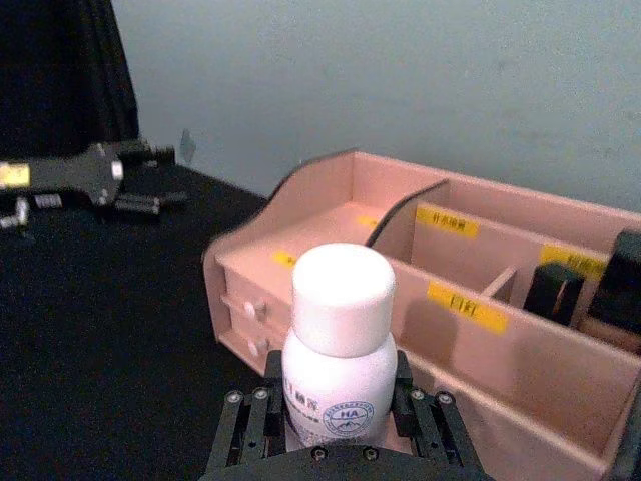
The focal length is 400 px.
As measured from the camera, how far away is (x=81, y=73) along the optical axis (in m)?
0.838

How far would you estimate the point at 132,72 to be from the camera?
878 mm

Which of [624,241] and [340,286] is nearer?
[340,286]

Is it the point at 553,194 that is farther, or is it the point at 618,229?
the point at 553,194

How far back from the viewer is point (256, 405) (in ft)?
0.436

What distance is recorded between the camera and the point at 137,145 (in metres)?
0.396

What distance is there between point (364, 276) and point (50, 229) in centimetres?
59.8

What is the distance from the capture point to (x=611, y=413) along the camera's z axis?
0.650 feet

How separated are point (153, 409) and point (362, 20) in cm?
43.9

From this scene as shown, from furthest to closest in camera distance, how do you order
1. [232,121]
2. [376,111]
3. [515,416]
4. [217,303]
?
[232,121], [376,111], [217,303], [515,416]

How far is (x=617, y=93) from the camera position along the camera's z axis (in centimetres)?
31.0

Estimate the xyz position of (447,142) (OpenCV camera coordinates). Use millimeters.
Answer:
(139, -105, 423)

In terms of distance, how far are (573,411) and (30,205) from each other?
0.412 metres

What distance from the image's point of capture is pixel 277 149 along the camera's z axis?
622 millimetres

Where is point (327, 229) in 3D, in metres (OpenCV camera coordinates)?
(0.008, -0.010, 0.367)

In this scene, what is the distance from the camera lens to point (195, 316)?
384 mm

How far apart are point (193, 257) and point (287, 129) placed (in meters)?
0.238

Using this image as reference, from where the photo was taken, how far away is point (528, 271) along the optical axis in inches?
10.38

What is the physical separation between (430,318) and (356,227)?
0.435ft

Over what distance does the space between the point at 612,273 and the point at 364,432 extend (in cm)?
15.4

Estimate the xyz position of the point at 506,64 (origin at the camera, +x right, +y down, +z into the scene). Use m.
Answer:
(0.172, -0.161, 0.358)

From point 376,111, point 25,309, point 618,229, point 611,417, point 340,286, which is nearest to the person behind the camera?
point 340,286

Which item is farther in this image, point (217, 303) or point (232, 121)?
point (232, 121)
